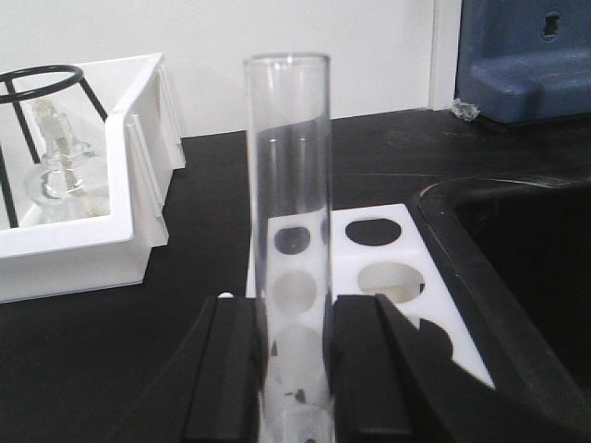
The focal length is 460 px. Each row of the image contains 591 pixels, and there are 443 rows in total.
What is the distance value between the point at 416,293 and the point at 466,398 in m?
0.227

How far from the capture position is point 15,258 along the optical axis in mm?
278

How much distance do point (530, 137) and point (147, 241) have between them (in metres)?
0.377

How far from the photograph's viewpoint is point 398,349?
0.085 metres

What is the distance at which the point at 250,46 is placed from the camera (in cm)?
50.4

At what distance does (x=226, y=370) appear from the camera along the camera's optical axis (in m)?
0.083

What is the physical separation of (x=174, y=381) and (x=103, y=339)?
0.768 ft

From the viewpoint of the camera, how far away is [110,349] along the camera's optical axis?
27.7 cm

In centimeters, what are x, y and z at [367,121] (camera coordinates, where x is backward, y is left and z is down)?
(-54.0, -8.5, -10.2)

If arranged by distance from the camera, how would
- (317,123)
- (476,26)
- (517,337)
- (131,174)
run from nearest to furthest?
1. (317,123)
2. (517,337)
3. (131,174)
4. (476,26)

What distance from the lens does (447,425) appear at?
0.062 metres

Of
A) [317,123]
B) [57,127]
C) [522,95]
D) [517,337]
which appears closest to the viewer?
[317,123]

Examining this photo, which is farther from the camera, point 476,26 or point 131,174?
point 476,26

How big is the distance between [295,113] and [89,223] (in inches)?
8.84

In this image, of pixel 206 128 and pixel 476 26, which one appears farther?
pixel 206 128

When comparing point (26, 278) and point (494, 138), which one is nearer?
point (26, 278)

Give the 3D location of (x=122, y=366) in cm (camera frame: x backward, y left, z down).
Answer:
(-26.4, 9.9, 9.1)

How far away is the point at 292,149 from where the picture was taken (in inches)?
3.45

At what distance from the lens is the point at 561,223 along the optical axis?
0.369m

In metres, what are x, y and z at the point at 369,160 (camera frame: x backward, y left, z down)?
(-0.455, -0.074, -0.048)

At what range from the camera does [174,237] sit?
0.368m

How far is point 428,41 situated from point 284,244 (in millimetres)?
487

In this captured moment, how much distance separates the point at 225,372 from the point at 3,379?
25.0cm
